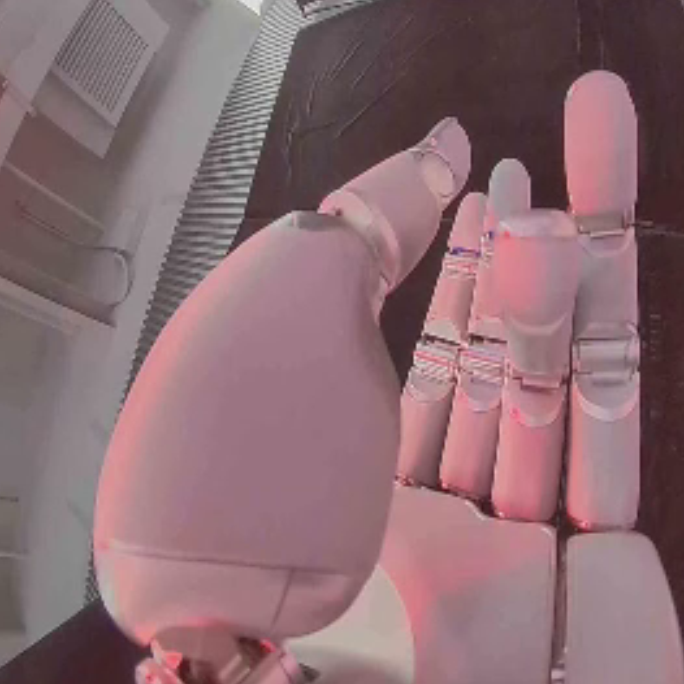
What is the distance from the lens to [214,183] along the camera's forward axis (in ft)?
4.226

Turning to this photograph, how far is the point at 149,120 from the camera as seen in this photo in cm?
156.2

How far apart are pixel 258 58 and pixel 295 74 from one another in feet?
1.114

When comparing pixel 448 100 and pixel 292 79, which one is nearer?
pixel 448 100

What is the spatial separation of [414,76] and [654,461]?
938mm

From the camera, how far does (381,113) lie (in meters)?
0.867

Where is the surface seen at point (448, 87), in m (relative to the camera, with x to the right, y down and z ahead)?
(0.270, -0.519, 0.776)

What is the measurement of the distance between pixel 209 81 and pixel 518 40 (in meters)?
1.641

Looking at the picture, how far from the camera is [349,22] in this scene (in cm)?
100.2

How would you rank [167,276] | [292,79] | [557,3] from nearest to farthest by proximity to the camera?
[557,3] < [292,79] < [167,276]

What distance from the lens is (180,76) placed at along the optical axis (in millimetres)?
1605

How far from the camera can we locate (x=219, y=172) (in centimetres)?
127.8

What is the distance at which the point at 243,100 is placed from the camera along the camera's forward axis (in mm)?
1279

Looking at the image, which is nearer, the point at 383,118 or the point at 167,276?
the point at 383,118

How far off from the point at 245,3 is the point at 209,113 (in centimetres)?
50.3

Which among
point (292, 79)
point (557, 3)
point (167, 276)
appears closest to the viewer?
point (557, 3)

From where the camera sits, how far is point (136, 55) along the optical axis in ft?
4.634

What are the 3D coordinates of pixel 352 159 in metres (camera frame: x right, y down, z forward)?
(0.025, -0.389, 0.891)

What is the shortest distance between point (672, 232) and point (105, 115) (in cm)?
222.5

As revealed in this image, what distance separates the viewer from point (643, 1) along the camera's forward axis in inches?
20.87

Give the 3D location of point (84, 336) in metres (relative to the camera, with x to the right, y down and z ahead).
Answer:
(-1.277, 0.017, 1.508)

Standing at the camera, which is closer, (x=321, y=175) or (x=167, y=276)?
(x=321, y=175)

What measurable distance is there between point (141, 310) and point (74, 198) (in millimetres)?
577
